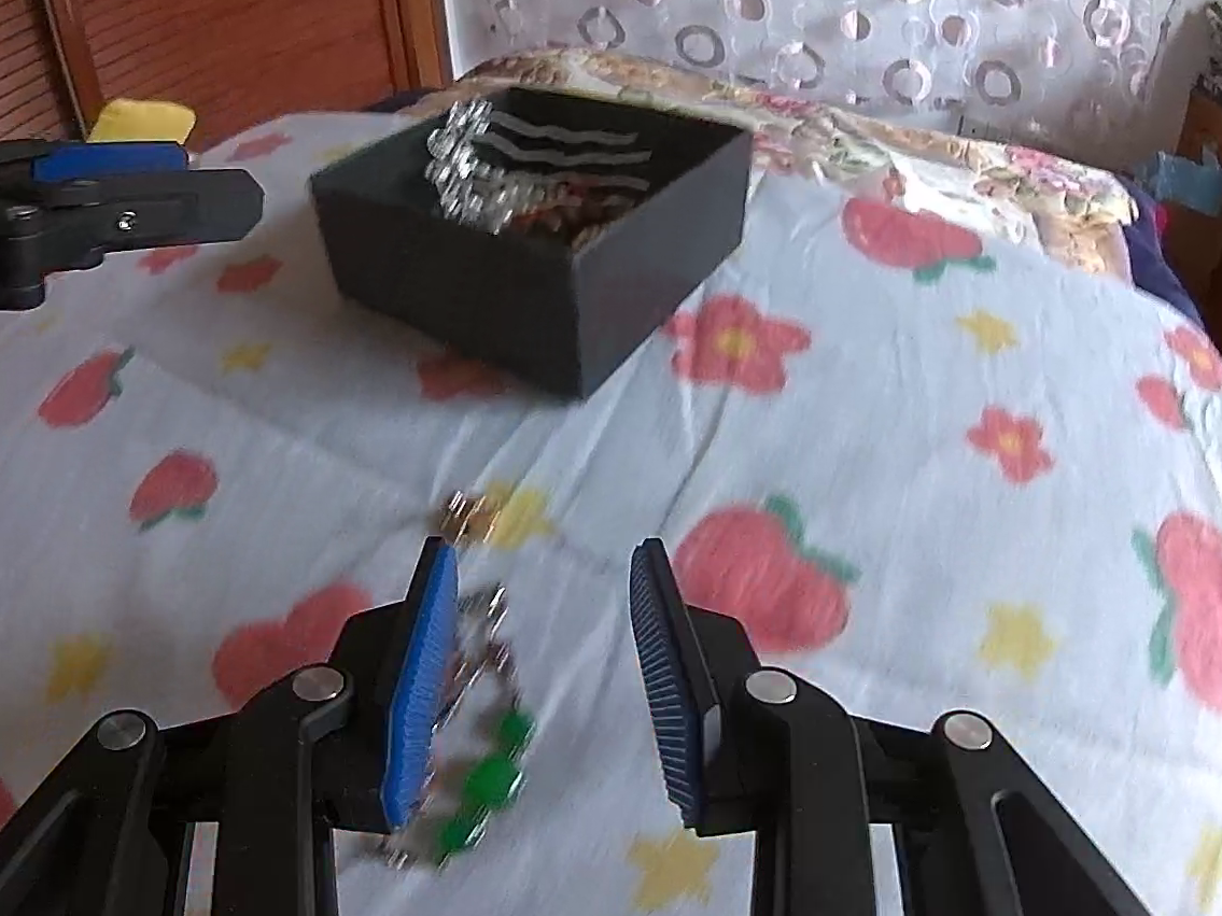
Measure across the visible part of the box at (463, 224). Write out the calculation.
Actual span ≈ 15.4 cm
Edges: (311, 196), (710, 272)
Span in pixels = √((710 - 311)² + (272 - 196)²) = 406 px
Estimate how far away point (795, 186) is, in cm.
32.2
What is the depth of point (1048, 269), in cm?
25.9
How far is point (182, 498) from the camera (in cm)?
19.4
